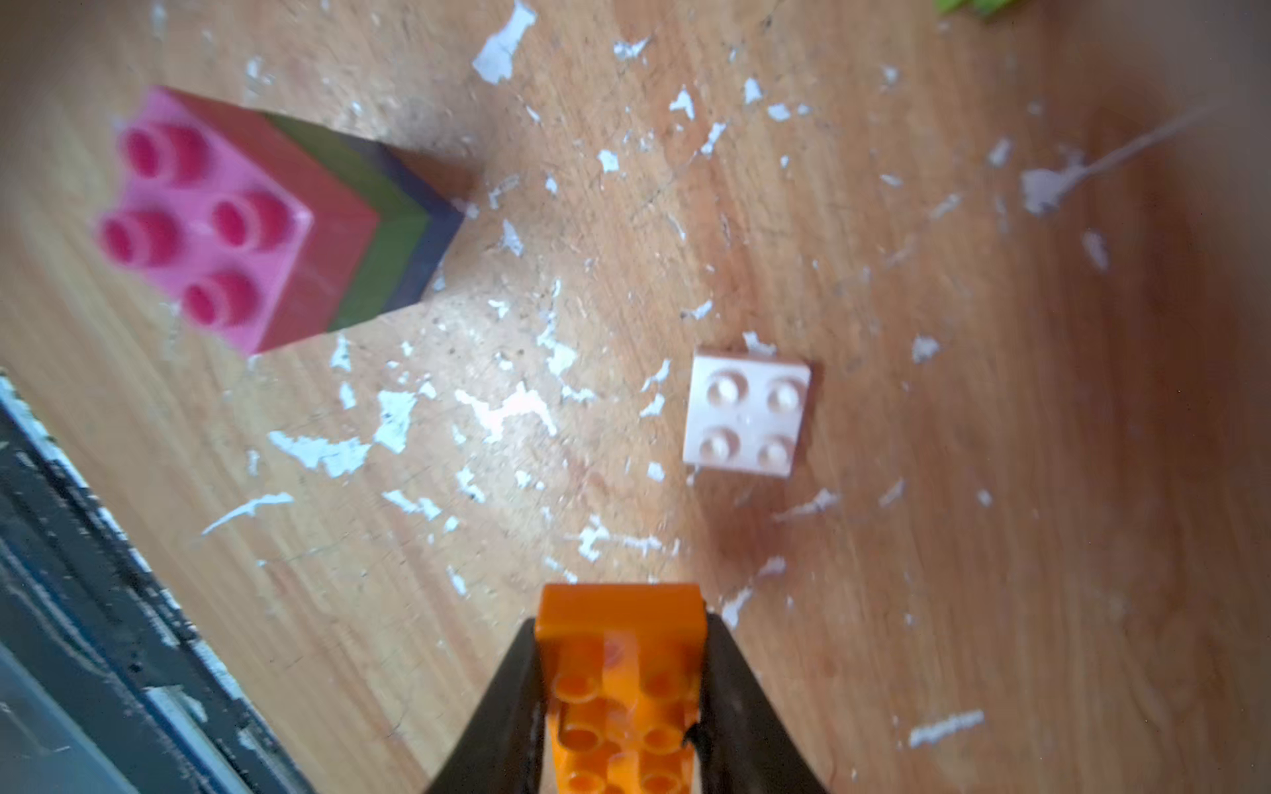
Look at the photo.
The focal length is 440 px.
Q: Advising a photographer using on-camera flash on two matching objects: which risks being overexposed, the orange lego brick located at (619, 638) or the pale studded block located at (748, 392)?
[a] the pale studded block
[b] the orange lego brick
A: b
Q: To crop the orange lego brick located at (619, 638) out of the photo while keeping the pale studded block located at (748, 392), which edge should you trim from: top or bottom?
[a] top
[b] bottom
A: b
